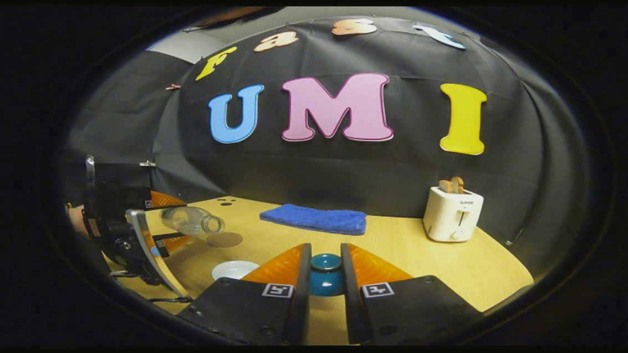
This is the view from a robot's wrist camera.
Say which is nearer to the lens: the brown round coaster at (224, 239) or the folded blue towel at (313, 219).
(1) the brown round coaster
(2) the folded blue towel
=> (1) the brown round coaster
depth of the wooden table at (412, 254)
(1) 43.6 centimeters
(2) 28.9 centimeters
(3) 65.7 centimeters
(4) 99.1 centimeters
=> (2) 28.9 centimeters
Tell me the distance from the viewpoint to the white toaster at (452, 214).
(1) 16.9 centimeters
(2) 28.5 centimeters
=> (2) 28.5 centimeters
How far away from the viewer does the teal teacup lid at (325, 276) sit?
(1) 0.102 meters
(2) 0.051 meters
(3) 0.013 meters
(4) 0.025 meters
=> (1) 0.102 meters
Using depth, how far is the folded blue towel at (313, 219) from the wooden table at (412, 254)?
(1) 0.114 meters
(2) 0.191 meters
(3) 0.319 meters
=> (3) 0.319 meters
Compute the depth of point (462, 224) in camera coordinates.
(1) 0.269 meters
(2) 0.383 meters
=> (1) 0.269 meters
